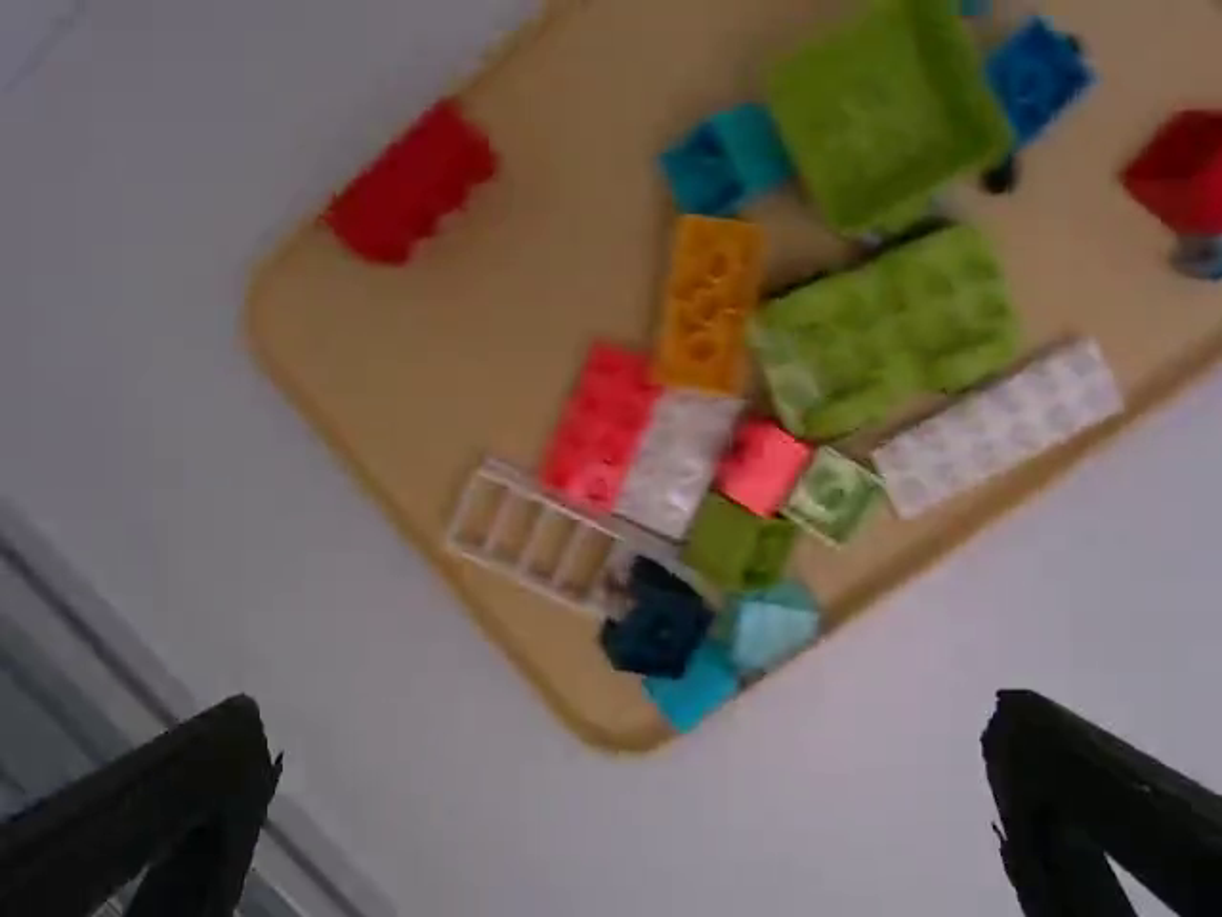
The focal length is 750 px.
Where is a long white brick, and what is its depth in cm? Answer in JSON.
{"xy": [997, 426], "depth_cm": 29.7}
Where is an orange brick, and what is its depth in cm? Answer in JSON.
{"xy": [707, 302], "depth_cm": 28.2}
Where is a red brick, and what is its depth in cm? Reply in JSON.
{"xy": [411, 180], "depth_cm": 27.1}
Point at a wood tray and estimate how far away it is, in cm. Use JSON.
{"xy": [382, 308], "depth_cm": 31.0}
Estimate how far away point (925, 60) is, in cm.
24.6
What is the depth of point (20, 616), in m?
0.312
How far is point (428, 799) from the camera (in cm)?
35.2
